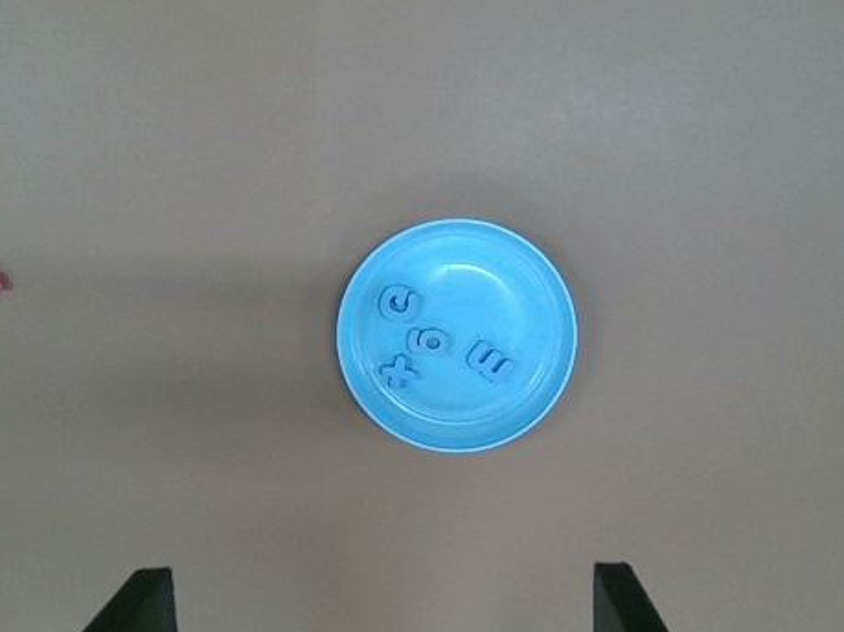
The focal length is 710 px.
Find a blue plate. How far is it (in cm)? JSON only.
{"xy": [456, 324], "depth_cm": 60.8}
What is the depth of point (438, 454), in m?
0.635
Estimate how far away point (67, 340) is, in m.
0.626
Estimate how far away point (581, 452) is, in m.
0.629
